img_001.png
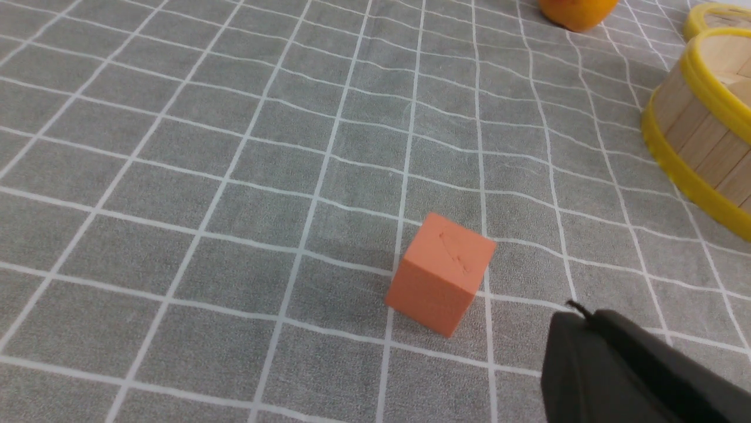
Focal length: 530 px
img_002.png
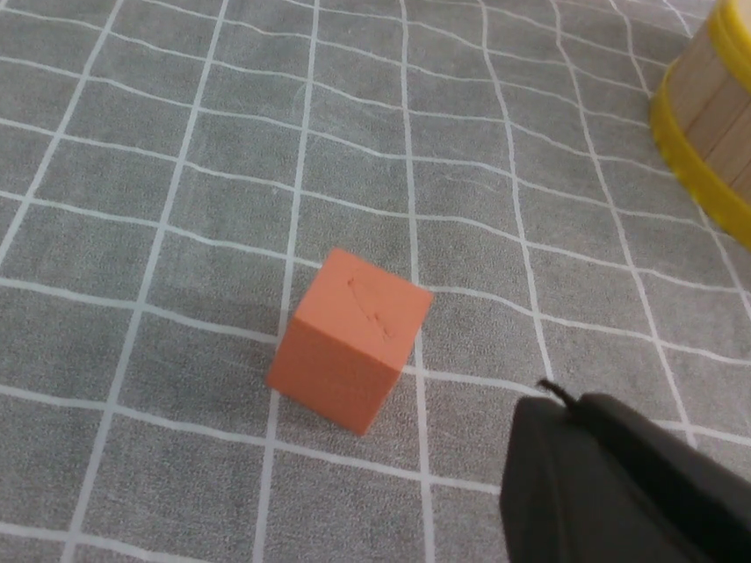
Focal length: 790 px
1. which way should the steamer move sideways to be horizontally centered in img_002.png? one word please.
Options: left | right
left
